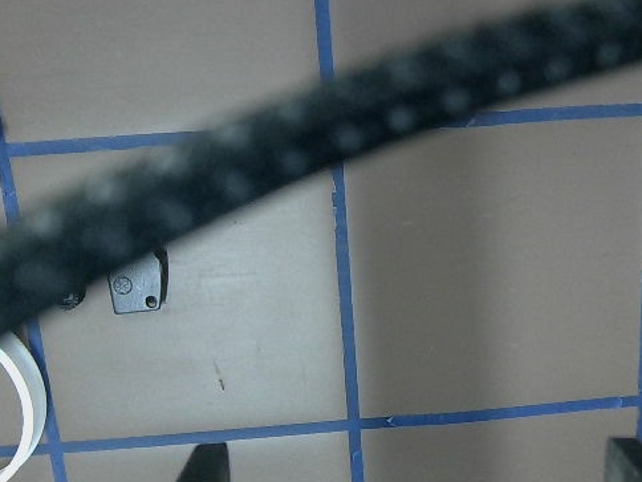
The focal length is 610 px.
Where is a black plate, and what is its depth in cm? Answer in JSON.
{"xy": [139, 290], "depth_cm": 46.1}
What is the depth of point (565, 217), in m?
0.476
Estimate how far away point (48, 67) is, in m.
0.434
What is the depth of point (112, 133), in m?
0.445
